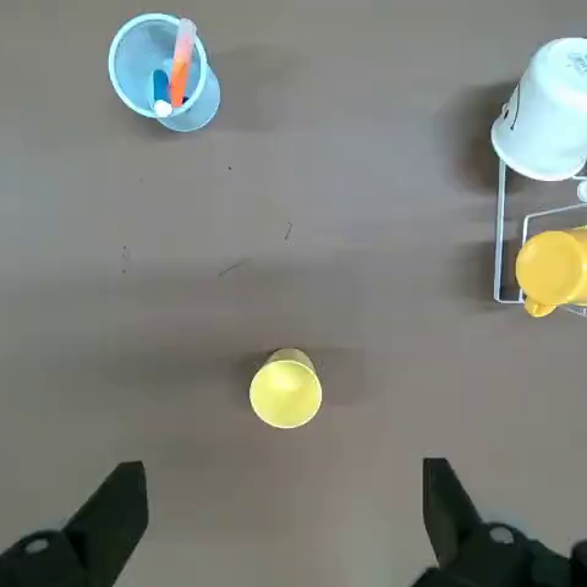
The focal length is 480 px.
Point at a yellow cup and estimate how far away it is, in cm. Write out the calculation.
Location: (286, 389)
Opposite edges: (286, 349), (286, 428)
Apparent span = 428 - 349 = 79 px
Actual span ≈ 9.0 cm
Depth = focal length · actual span / apparent span = 480 · 9.0 / 79 = 54.7 cm
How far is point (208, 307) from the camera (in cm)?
57.1
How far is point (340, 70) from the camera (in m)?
0.524
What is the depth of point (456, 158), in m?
0.540
